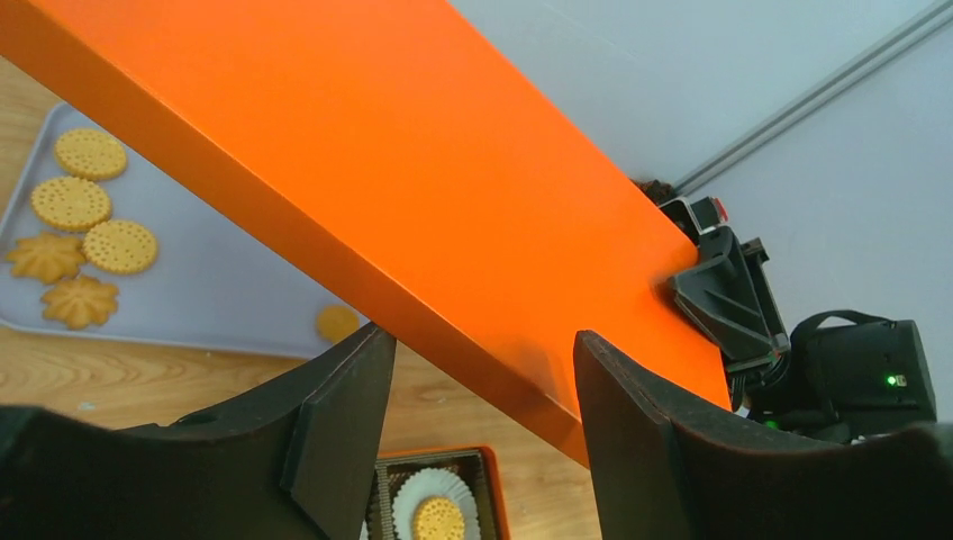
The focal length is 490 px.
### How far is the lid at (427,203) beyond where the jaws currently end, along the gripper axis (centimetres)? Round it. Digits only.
4

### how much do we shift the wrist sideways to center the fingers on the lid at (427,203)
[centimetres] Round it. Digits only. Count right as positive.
-2

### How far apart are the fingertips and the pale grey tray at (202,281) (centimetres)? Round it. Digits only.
36

